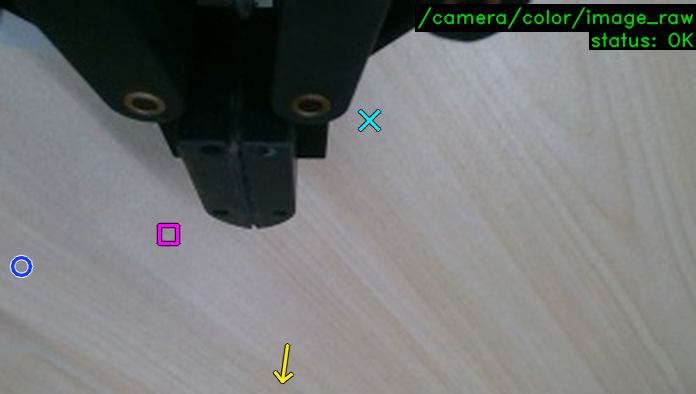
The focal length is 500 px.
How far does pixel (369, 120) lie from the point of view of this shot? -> 13 cm
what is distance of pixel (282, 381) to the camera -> 16 cm
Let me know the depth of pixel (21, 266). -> 12 cm
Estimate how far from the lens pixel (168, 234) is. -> 13 cm
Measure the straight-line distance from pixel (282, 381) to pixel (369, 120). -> 9 cm
